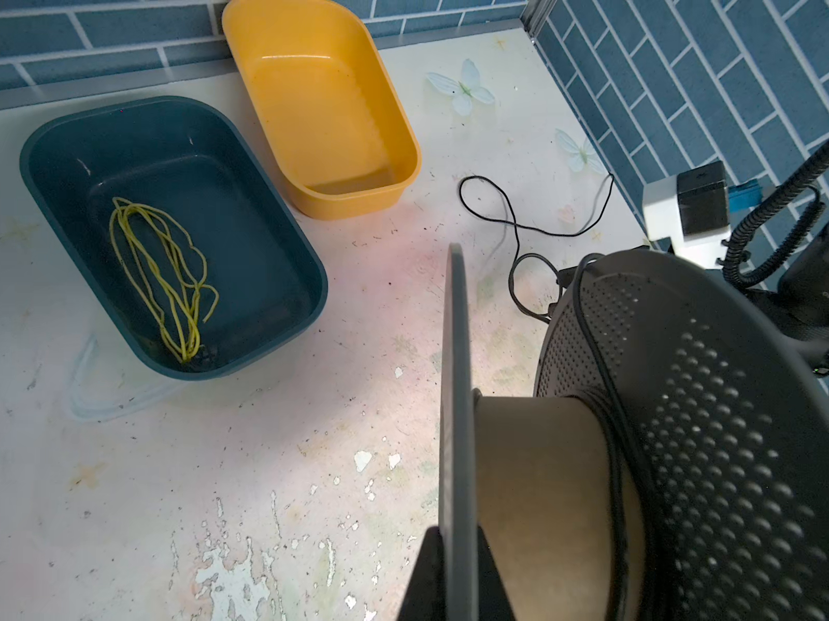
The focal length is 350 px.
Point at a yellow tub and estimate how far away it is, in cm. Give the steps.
Position in the image: (247, 32)
Edges: (260, 123), (388, 73)
Size in the image = √((388 - 260)² + (123 - 73)²) = 137 px
Physical size ≈ 16.7 cm
Depth = focal length × physical size / size in the image = 350 × 16.7 / 137 = 42.7 cm
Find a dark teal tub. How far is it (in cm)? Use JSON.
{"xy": [48, 161], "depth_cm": 29.6}
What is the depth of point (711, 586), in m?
0.081
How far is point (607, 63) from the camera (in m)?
0.643
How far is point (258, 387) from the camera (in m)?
0.362
